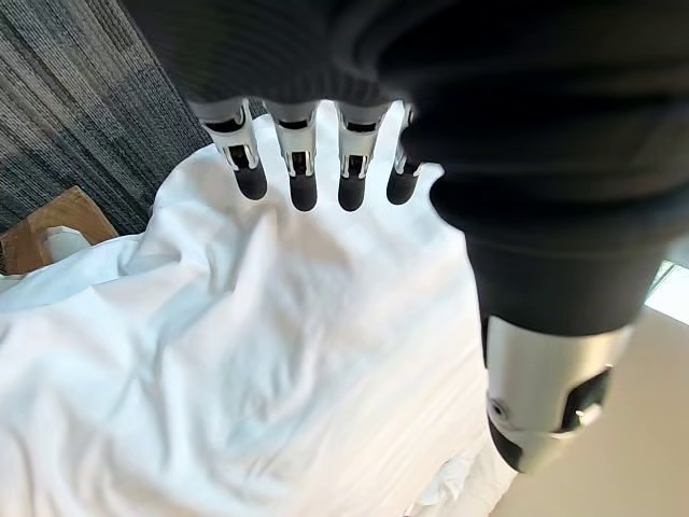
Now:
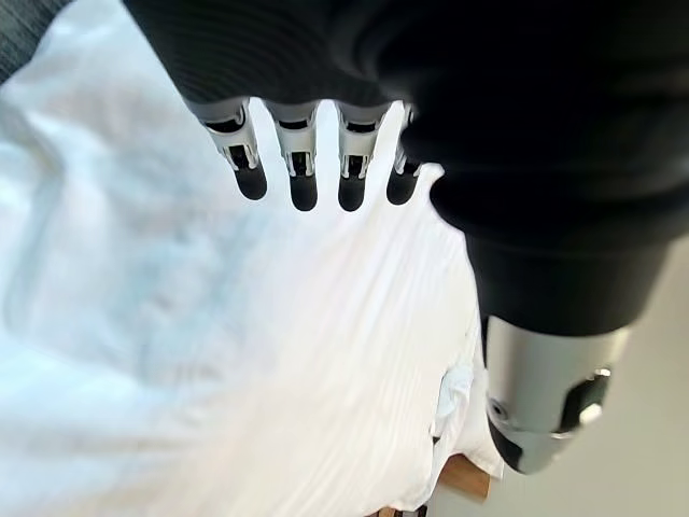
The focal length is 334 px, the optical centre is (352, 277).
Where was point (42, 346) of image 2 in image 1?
[178, 364]
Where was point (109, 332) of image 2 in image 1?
[224, 371]
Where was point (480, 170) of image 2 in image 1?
on the gripper
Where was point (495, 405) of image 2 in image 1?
on the gripper
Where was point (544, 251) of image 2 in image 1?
on the gripper
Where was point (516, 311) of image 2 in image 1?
on the gripper
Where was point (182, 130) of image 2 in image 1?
[329, 232]
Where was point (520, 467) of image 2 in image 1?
on the gripper
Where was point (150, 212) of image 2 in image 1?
[284, 290]
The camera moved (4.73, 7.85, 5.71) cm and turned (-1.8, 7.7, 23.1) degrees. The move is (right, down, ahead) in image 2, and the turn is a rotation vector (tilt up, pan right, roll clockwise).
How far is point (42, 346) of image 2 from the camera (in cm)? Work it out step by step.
In image 1: (178, 364)
Lens distortion: small
Corrected for the turn = (178, 364) rotated by (1.8, -7.7, -23.1) degrees = (171, 433)
Parallax in x = 171 − 42 = 129 px
Pixels from centre = 171 − 352 = -181 px
Depth = (focal length × move right − pixels from centre × move ahead) ÷ parallax = (334 × 4.73 − (-181) × 5.71) ÷ 129 = (1579.82 − (-1033.51)) ÷ 129 = 2613.33 ÷ 129 = 20.3 cm
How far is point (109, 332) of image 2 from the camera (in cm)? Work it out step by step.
In image 1: (224, 371)
Lens distortion: small
Corrected for the turn = (224, 371) rotated by (1.8, -7.7, -23.1) degrees = (221, 418)
Parallax in x = 221 − 109 = 112 px
Pixels from centre = 221 − 352 = -131 px
Depth = (focal length × move right − pixels from centre × move ahead) ÷ parallax = (334 × 4.73 − (-131) × 5.71) ÷ 112 = (1579.82 − (-748.01)) ÷ 112 = 2327.83 ÷ 112 = 20.8 cm
